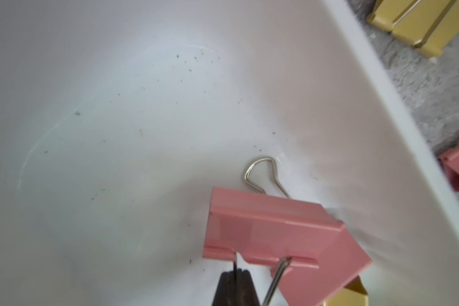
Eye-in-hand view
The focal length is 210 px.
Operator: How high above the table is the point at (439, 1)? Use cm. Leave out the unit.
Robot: 1.8
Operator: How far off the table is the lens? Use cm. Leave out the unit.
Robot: 11.2
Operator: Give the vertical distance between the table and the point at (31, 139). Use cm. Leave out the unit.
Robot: 0.0
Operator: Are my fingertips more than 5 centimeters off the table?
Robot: No
